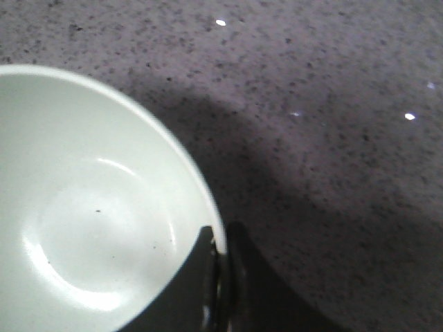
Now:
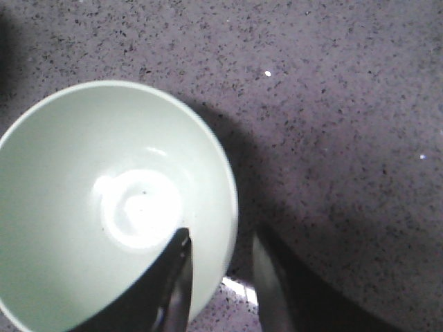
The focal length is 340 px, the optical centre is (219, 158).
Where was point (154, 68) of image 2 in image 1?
[85, 24]
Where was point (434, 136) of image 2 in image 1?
[422, 90]
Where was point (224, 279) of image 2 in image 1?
hidden
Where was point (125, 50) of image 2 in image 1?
[50, 4]
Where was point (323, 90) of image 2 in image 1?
[288, 40]
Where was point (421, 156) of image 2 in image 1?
[408, 116]
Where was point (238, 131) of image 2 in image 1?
[190, 97]
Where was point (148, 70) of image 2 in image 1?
[79, 27]
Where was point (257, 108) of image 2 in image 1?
[212, 67]
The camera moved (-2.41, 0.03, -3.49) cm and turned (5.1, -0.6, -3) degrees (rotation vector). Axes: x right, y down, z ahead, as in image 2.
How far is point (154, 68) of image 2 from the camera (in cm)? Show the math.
In image 1: (85, 24)
Lens distortion: small
Without the rotation = (85, 24) rotated by (-5.1, 0.6, 3) degrees = (99, 52)
Disparity in x = 99 − 154 = -55 px
Pixels from centre = 99 − 219 = -120 px
Depth = (focal length × move right − pixels from centre × move ahead) ÷ disparity = (340 × (-2.41) − (-120) × (-3.49)) ÷ (-55) = (-819.4 − 418.8) ÷ (-55) = -1238.2 ÷ (-55) = 22.5 cm
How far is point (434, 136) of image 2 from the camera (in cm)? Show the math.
In image 1: (422, 90)
Lens distortion: small
Without the rotation = (422, 90) rotated by (-5.1, 0.6, 3) degrees = (427, 131)
Disparity in x = 427 − 434 = -7 px, too small to triangulate
Depth ≈ 19.9 cm
